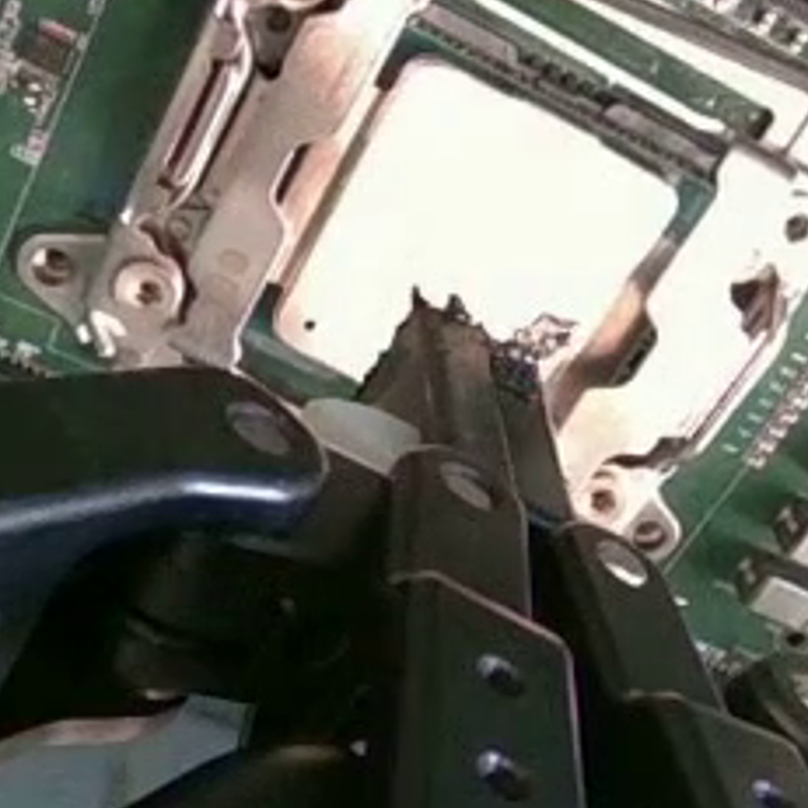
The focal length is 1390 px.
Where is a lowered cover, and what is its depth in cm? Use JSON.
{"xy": [274, 22], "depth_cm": 16.2}
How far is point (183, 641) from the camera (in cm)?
10.7
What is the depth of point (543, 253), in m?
0.17
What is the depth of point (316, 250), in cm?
17.5
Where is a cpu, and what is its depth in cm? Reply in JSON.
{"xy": [491, 218], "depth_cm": 17.2}
